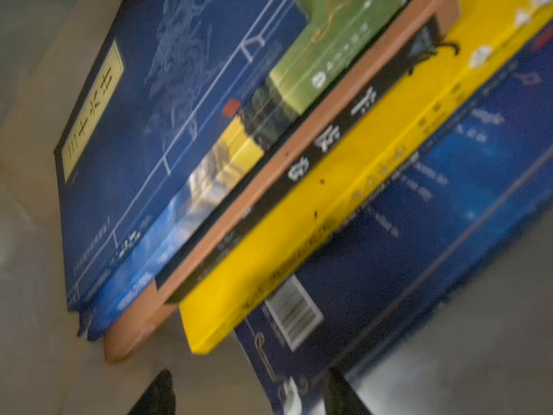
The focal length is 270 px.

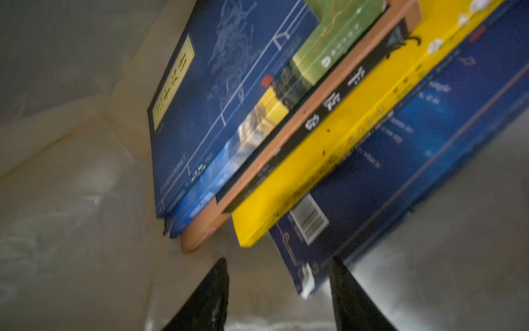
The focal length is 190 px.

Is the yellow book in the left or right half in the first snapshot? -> right
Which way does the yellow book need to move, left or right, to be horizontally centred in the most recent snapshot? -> left
